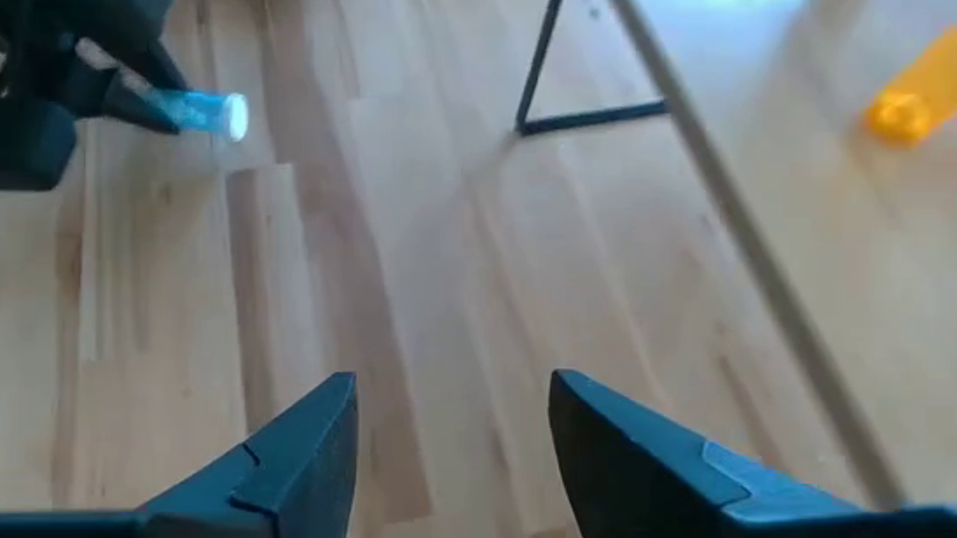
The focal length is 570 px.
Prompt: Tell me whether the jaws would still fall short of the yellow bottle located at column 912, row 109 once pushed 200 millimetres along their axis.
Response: Nope.

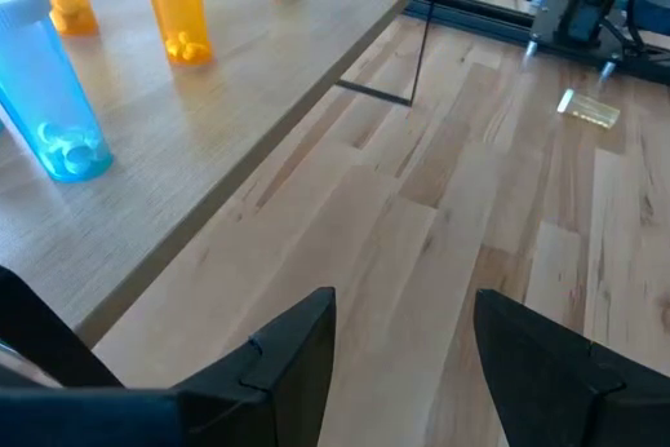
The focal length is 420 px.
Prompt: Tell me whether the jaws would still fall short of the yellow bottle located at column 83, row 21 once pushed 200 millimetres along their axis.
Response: Nope.

